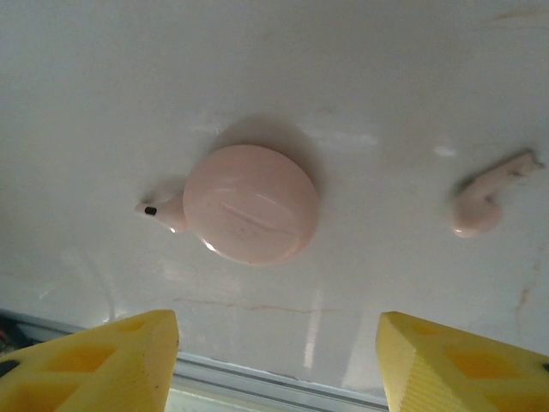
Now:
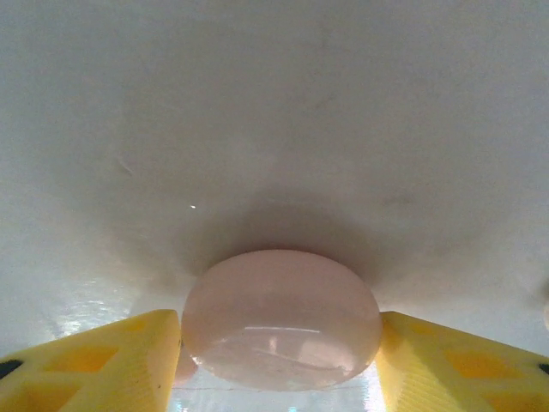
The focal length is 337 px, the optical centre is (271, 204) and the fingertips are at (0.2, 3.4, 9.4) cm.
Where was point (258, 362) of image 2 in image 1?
[225, 221]
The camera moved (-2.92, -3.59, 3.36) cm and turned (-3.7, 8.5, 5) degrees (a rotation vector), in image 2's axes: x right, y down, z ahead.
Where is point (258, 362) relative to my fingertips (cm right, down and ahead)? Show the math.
Match in image 1: (225, 221)
Lens distortion: small
Without the rotation = (225, 221) rotated by (3.7, -8.5, -5) degrees = (174, 206)
Shift in y = 206 - 362 = -156 px
Pixels from centre = 206 - 204 = 2 px
Depth = (focal length × move down - pixels from centre × move ahead) / shift = (337 × (-3.59) - 2 × 3.36) / (-156) = (-1209.83 - 6.72) / (-156) = -1216.55 / (-156) = 7.8 cm
Right of the camera = (x - centre x) × depth / focal length = (258 - 271) × 7.8 / 337 = -0.3 cm
Down from the camera = (y - centre y) × depth / focal length = (362 - 204) × 7.8 / 337 = 3.7 cm
Offset = (right, down, depth) - fingertips = (-0.3, 3.7, 7.8) - (0.2, 3.4, 9.4) = (-0.5, 0.3, -1.6) cm
Between the fingers? yes
